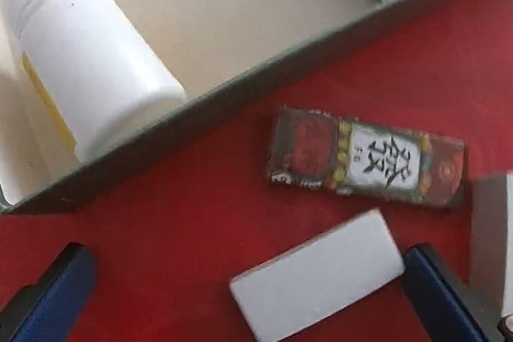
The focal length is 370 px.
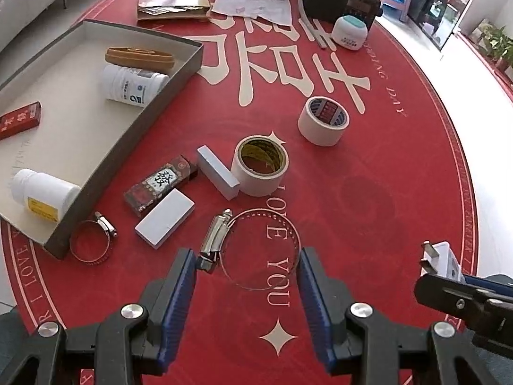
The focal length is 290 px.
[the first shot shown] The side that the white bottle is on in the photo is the left.
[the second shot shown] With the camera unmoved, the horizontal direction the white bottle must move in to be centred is right.
